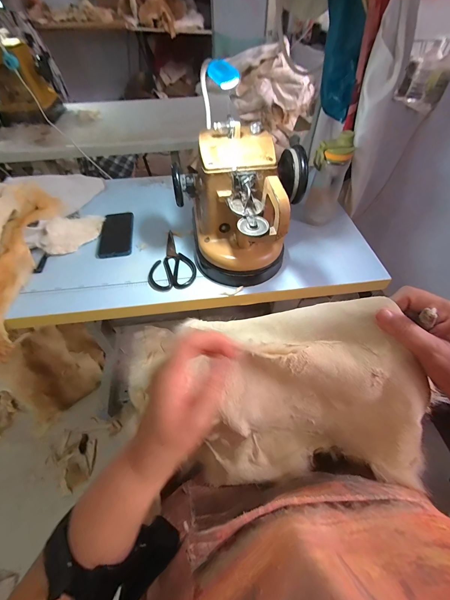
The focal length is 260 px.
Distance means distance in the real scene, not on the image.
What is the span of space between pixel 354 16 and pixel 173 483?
2.892ft

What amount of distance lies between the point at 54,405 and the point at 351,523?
1154 mm

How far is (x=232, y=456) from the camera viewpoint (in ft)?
1.21

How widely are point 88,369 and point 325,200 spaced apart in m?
1.10

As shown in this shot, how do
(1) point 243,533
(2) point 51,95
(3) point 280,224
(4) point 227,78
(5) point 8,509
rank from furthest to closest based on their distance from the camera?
(2) point 51,95 → (5) point 8,509 → (3) point 280,224 → (4) point 227,78 → (1) point 243,533

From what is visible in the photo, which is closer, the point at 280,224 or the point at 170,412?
the point at 170,412

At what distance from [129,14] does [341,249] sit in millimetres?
2400

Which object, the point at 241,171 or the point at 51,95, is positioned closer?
the point at 241,171

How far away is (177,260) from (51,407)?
932 millimetres

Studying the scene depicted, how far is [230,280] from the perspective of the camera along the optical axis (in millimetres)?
561

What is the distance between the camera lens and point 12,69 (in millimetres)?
901

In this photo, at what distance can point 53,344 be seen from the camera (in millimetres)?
1131

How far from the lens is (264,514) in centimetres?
22.3

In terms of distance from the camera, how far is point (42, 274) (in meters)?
0.58

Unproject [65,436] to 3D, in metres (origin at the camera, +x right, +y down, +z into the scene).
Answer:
(-0.622, 0.534, 1.018)

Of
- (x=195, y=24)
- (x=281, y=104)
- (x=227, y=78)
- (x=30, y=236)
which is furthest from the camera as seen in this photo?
(x=195, y=24)

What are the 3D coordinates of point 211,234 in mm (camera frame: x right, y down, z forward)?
(-27, -141, 550)

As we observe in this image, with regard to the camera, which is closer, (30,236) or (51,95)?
(30,236)

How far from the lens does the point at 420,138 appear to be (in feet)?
3.24

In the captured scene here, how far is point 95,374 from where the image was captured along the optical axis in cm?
111.4

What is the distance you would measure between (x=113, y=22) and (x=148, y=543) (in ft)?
9.15

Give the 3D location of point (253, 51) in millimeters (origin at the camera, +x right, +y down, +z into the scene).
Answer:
(155, -1324, 1358)

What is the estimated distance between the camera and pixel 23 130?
1.01m
